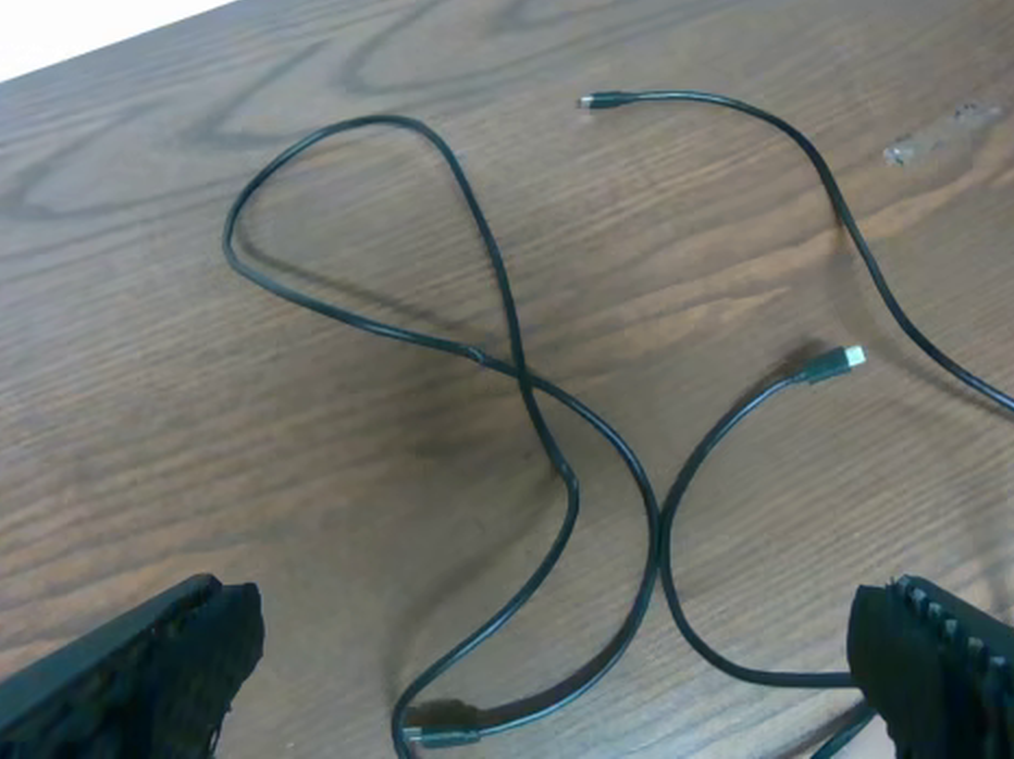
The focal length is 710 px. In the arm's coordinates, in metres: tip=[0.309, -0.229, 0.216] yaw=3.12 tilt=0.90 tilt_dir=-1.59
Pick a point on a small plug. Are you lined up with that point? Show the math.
Small plug: pixel (843, 357)
Where the gripper would land, going straight down: (554, 676)
Gap right in the image ≈ 0.130 m
Gap up in the image ≈ 0.134 m
Image right, in the arm's axes = (cos(yaw), sin(yaw)) = (cos(3.12), sin(3.12)) = (-1.000, 0.022)
Image up, in the arm's axes = (-sin(yaw), cos(yaw)) = (-0.022, -1.000)
Move = gap right * image right + gap up * image up = 0.130 * (-1.000, 0.022) + 0.134 * (-0.022, -1.000) = (-0.133, -0.131) m
New position = tip + move = (0.309, -0.229) + (-0.133, -0.131) = (0.176, -0.360) m
Length of the move = sqrt((-0.133)^2 + (-0.131)^2) = 0.187 m
Lined up (within 0.02 m)? 0.187 >= 0.02, so no
